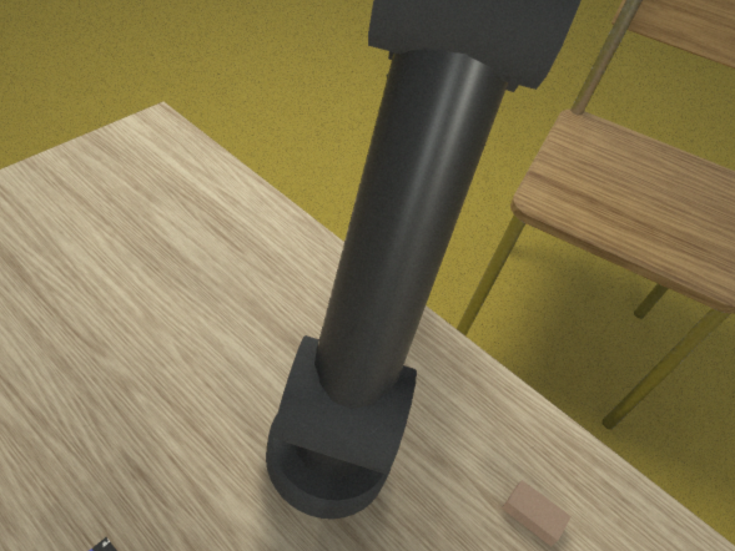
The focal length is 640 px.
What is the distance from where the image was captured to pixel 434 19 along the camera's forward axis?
1.014 feet

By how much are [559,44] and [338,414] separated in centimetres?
27.8

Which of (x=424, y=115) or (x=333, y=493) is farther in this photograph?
(x=333, y=493)

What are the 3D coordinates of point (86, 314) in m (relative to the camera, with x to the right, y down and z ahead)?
(-0.283, 0.040, 0.623)

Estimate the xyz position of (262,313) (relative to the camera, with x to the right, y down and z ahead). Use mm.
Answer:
(-111, 40, 667)

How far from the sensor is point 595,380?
5.177ft

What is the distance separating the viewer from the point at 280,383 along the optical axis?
616 mm

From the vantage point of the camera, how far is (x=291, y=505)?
0.54 m

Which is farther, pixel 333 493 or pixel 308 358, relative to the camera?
pixel 333 493

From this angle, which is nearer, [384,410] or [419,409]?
[384,410]

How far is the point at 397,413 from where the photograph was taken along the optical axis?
459 mm

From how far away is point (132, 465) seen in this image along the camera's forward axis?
0.53 metres

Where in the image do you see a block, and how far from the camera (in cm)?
[537,512], 56.7 cm

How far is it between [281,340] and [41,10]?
84.20 inches

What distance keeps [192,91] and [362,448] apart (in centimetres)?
182.6

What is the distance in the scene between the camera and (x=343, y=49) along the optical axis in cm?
237.6

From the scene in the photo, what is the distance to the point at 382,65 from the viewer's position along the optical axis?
2.35 m

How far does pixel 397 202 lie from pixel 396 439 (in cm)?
18.2
